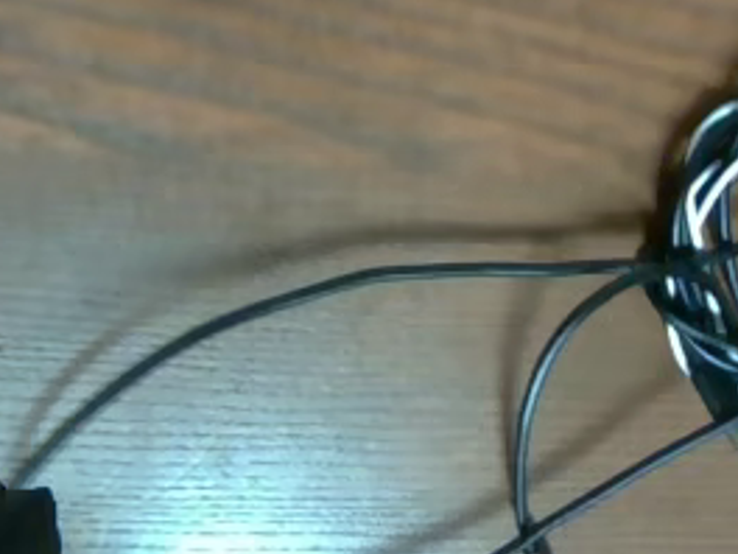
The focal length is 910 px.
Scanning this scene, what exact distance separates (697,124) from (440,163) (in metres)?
0.095

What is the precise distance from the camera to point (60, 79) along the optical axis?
26.8 centimetres

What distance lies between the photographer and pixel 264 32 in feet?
0.904

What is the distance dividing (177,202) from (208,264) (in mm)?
21

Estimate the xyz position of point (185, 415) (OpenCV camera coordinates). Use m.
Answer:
(-0.057, 0.043, 0.295)

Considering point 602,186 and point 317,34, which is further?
point 602,186

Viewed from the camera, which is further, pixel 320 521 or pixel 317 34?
pixel 320 521

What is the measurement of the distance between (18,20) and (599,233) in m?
0.195

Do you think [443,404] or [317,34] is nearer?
[317,34]

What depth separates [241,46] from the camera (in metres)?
0.275

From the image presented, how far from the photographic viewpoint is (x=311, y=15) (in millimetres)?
277

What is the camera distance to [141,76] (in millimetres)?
272

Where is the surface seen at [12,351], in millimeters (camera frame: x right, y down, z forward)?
(-105, 22, 281)

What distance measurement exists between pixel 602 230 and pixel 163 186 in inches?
5.78

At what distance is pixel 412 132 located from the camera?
29.1 cm

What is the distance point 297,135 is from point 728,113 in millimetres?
150

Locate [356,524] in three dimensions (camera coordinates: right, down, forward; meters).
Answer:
(-0.004, 0.083, 0.314)

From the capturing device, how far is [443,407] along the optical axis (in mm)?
312

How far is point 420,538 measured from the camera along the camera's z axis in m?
0.320

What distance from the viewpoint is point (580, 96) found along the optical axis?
0.982ft

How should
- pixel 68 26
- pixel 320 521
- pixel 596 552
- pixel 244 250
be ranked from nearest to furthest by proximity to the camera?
pixel 68 26, pixel 244 250, pixel 320 521, pixel 596 552

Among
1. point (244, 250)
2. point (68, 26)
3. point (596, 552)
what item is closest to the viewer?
point (68, 26)

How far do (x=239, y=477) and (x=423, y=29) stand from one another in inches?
6.13
